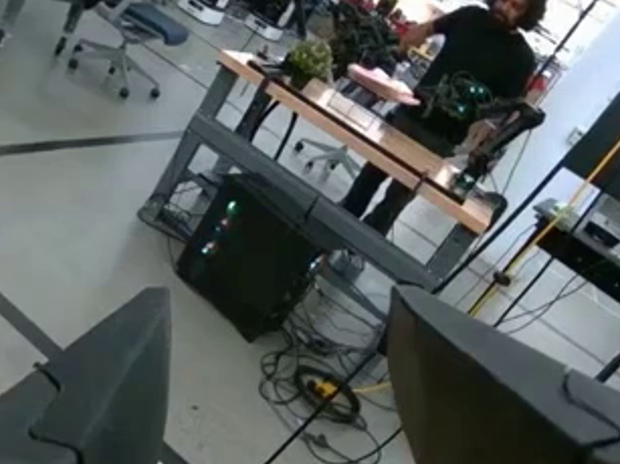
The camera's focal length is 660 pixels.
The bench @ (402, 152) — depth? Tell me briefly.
2.64 meters or so.
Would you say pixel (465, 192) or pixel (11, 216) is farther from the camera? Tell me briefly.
Pixel (465, 192) is further.
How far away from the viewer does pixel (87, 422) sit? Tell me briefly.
It's roughly 0.06 meters from the lens.
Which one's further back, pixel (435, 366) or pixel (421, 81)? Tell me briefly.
Pixel (421, 81) is further.
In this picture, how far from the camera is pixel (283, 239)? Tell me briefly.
Pixel (283, 239) sits about 2.47 meters away.
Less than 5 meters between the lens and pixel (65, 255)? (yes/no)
Yes
